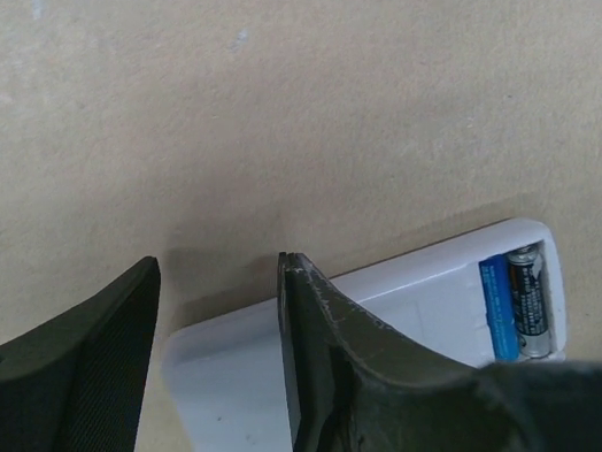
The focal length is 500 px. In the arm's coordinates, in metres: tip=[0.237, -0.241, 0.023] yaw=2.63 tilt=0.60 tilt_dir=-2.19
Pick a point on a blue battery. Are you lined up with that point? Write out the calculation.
Blue battery: at (495, 280)
Where the gripper would land, going straight down: (223, 247)
Error right in the picture ≈ 0.086 m
Error up in the picture ≈ -0.009 m
Picture right, in the arm's axes = (cos(yaw), sin(yaw)) = (cos(2.63), sin(2.63)) = (-0.872, 0.490)
Picture up, in the arm's axes = (-sin(yaw), cos(yaw)) = (-0.490, -0.872)
Move = error right × picture right + error up × picture up = 0.086 × (-0.872, 0.490) + (-0.009) × (-0.490, -0.872) = (-0.071, 0.050) m
New position = tip + move = (0.237, -0.241) + (-0.071, 0.050) = (0.166, -0.191) m
Length of the move = √((-0.071)² + 0.050²) = 0.087 m
Lined up (within 0.02 m)? 0.087 ≥ 0.02, so no
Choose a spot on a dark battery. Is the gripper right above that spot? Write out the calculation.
Dark battery: at (525, 262)
Where the gripper would land, going straight down: (223, 247)
Error right in the picture ≈ 0.096 m
Error up in the picture ≈ -0.003 m
Picture right, in the arm's axes = (cos(yaw), sin(yaw)) = (cos(2.63), sin(2.63)) = (-0.872, 0.490)
Picture up, in the arm's axes = (-sin(yaw), cos(yaw)) = (-0.490, -0.872)
Move = error right × picture right + error up × picture up = 0.096 × (-0.872, 0.490) + (-0.003) × (-0.490, -0.872) = (-0.082, 0.050) m
New position = tip + move = (0.237, -0.241) + (-0.082, 0.050) = (0.155, -0.191) m
Length of the move = √((-0.082)² + 0.050²) = 0.096 m
Lined up (within 0.02 m)? 0.096 ≥ 0.02, so no
